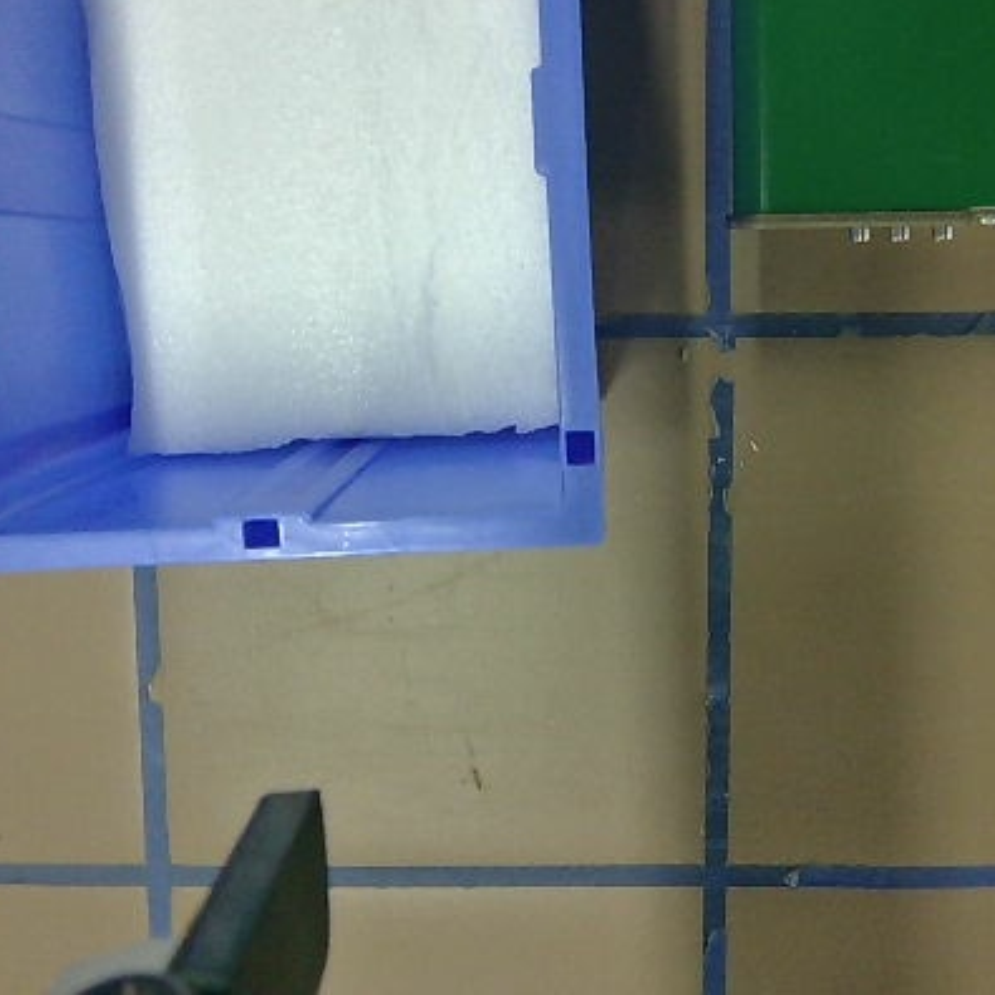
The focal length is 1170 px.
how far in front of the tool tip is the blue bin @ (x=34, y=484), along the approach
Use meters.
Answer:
0.221
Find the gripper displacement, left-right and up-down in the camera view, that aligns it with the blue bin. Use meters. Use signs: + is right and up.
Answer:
(-0.193, 0.003)
